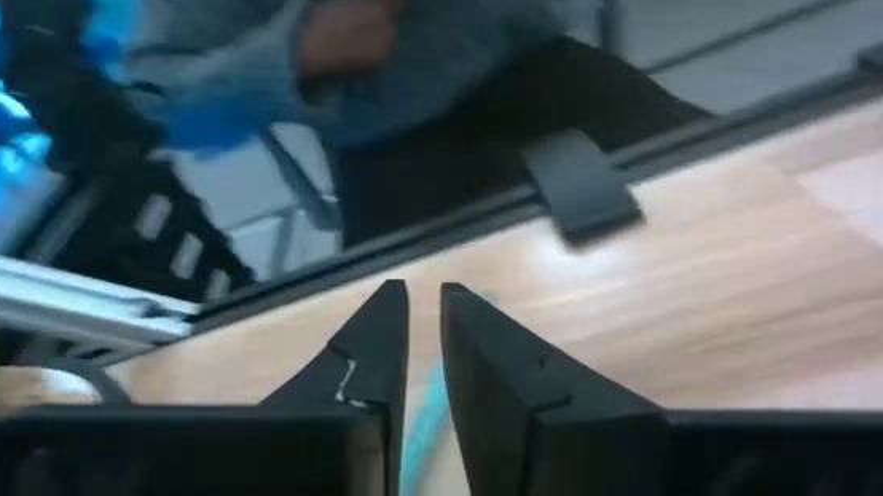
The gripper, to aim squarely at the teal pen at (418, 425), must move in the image down.
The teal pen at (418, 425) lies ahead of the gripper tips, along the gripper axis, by two centimetres.
